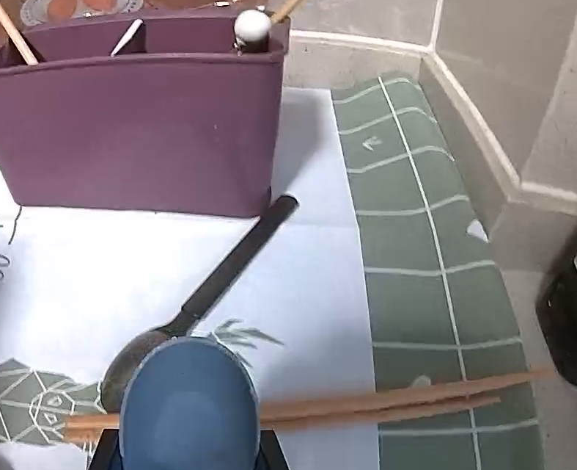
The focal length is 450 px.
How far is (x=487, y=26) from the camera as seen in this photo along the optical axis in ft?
0.901

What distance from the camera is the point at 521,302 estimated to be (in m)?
0.253

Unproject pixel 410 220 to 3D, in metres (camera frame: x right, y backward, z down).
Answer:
(0.078, -0.281, -0.011)

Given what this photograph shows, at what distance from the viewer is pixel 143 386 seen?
4.16 inches

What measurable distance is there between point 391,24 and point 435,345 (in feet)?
0.939

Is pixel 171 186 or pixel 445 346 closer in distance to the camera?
pixel 445 346

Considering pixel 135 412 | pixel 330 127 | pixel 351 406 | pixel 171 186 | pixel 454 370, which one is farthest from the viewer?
pixel 330 127

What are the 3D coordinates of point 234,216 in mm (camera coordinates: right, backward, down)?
(-32, -273, -11)

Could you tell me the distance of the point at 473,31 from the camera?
0.299m

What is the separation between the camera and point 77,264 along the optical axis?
24.0 cm

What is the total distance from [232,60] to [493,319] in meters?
0.186

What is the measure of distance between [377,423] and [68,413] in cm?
14.3

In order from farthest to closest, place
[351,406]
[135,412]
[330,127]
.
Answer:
[330,127]
[351,406]
[135,412]

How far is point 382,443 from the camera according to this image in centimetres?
18.2

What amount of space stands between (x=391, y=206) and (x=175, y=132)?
0.470 feet

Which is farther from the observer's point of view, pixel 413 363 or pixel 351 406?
pixel 413 363

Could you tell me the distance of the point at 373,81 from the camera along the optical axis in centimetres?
38.8

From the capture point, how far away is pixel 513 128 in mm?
253

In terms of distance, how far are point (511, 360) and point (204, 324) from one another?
6.38 inches

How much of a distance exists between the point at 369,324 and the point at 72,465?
0.524 feet

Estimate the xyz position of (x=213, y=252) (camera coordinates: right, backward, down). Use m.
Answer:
(-0.042, -0.253, 0.010)

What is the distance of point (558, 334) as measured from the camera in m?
0.224

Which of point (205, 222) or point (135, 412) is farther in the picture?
point (205, 222)
